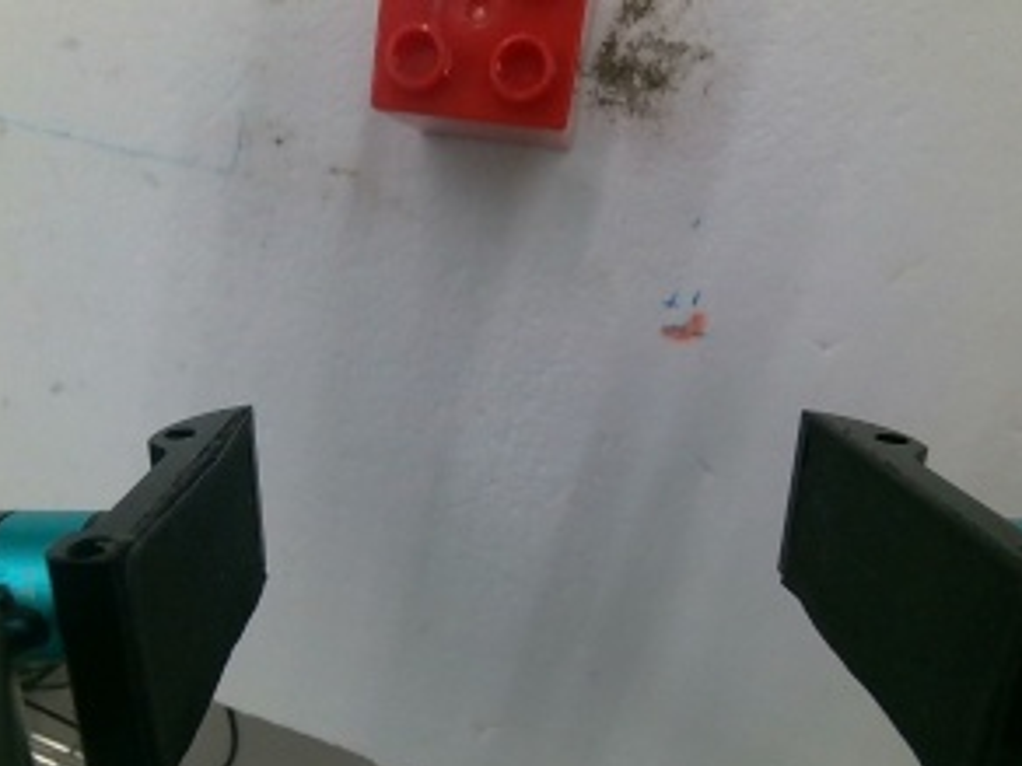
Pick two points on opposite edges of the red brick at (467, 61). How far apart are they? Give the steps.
Real size ≈ 3.0 cm
Opposite edges: (377, 50), (575, 75)
Apparent size = √((575 − 377)² + (75 − 50)²) = 200 px
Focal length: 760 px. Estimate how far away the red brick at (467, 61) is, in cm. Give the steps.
Depth = focal length × real size / apparent size = 760 × 3.0 / 200 = 11.4 cm
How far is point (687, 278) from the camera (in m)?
0.154
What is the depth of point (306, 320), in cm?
17.1
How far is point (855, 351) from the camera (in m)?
0.152
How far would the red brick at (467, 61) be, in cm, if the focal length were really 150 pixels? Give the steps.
Depth = focal length × real size / apparent size = 150 × 3.0 / 200 = 2.2 cm
